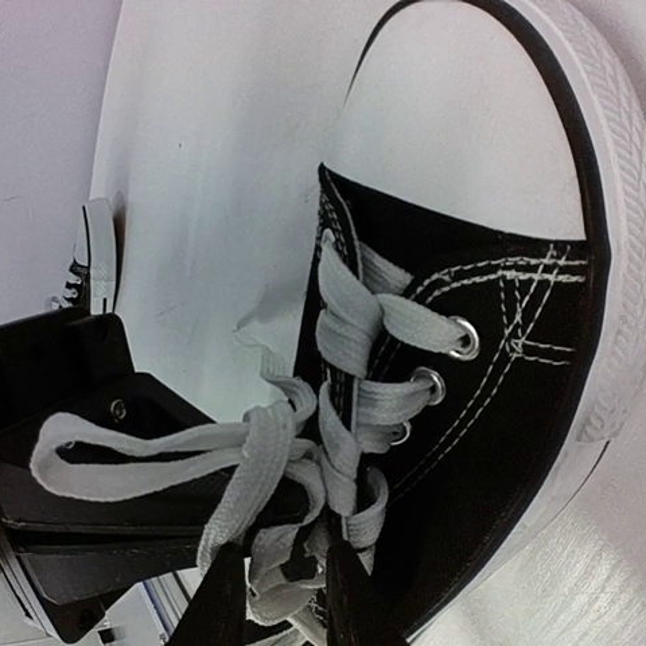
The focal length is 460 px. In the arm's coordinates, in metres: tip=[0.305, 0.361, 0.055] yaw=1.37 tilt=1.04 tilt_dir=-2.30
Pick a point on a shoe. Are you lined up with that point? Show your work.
Shoe: pixel (92, 275)
Going straight down, the gripper lands at: (378, 526)
Error right in the picture ≈ -0.364 m
Error up in the picture ≈ 0.095 m
Picture right, in the arm's axes = (cos(yaw), sin(yaw)) = (cos(1.37), sin(1.37)) = (0.199, 0.980)
Picture up, in the arm's axes = (-sin(yaw), cos(yaw)) = (-0.980, 0.199)
Move = error right × picture right + error up × picture up = -0.364 × (0.199, 0.980) + 0.095 × (-0.980, 0.199) = (-0.166, -0.338) m
New position = tip + move = (0.305, 0.361) + (-0.166, -0.338) = (0.139, 0.023) m
Distance to move = √((-0.166)² + (-0.338)²) = 0.377 m
Lined up (within 0.02 m)? 0.377 ≥ 0.02, so no
